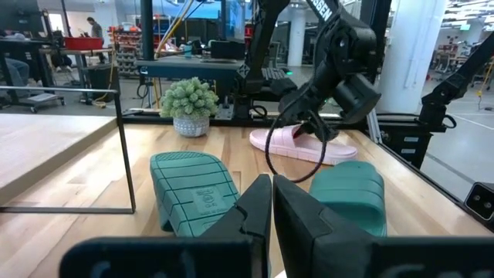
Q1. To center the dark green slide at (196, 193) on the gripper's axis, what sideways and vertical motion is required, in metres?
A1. left by 0.076 m; down by 0.110 m

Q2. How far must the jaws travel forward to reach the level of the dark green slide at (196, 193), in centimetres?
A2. 17.1 cm

